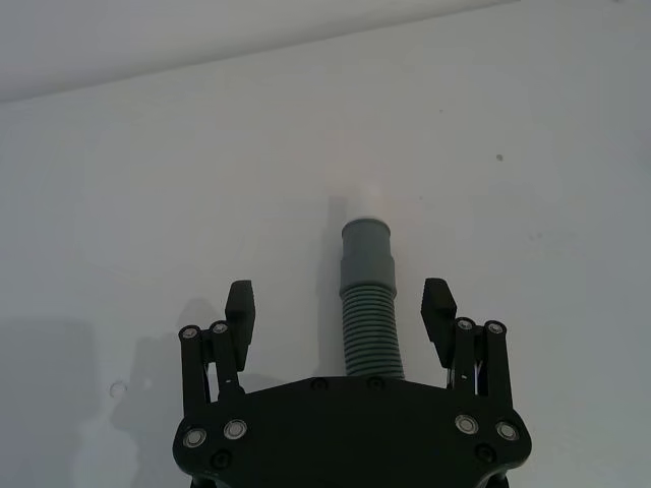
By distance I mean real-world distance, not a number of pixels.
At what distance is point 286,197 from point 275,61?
143mm

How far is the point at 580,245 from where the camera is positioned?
0.800 feet

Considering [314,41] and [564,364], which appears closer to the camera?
[564,364]

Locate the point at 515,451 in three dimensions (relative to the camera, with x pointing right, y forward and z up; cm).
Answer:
(4.5, 9.4, -4.9)

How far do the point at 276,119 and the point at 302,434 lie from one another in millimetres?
235

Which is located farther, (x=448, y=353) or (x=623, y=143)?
(x=623, y=143)

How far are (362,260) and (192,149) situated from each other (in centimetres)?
14.5

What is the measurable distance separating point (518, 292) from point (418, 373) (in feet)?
0.257

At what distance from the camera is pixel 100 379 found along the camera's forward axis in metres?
0.183

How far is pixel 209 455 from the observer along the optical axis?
9.3cm

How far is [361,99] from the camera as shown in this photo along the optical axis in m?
0.304

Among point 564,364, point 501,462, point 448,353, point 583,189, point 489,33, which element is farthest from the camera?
point 489,33

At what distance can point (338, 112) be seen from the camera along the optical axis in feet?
0.963

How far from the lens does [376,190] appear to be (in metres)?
0.253

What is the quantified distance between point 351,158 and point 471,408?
0.194 m

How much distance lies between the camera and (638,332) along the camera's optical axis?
213 millimetres

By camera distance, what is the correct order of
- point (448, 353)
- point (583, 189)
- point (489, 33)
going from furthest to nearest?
point (489, 33) → point (583, 189) → point (448, 353)

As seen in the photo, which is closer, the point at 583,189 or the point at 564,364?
the point at 564,364

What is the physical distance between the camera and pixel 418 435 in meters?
0.097

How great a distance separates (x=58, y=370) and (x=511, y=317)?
8.79 inches

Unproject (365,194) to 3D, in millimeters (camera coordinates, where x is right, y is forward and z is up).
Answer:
(26, 251, 32)

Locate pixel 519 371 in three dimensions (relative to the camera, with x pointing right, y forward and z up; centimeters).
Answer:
(9.5, 19.4, -6.1)

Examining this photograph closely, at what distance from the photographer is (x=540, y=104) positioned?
32.5 cm
